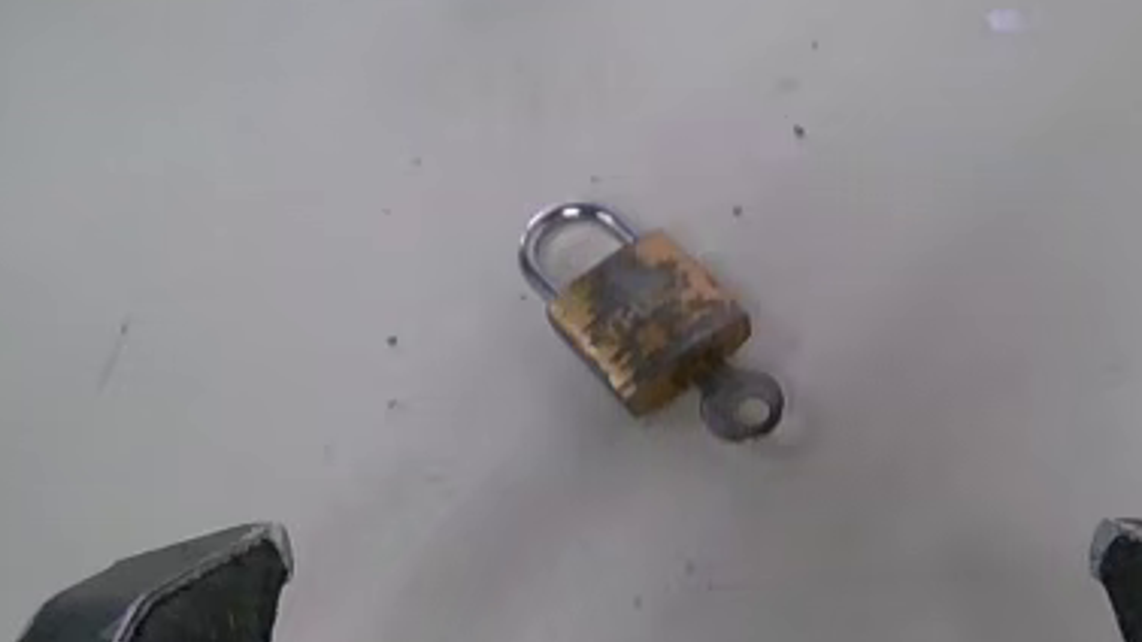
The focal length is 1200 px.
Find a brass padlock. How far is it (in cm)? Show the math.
Position in the image: (643, 313)
Edges: (593, 375), (710, 274)
Span in the image = sqrt((710 - 593)**2 + (375 - 274)**2) = 155 px
True span ~ 2.3 cm
Distance = focal length * true span / span in the image = 1200 * 2.3 / 155 = 17.8 cm
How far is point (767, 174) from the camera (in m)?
0.20
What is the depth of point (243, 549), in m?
0.09
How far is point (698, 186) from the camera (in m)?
0.20
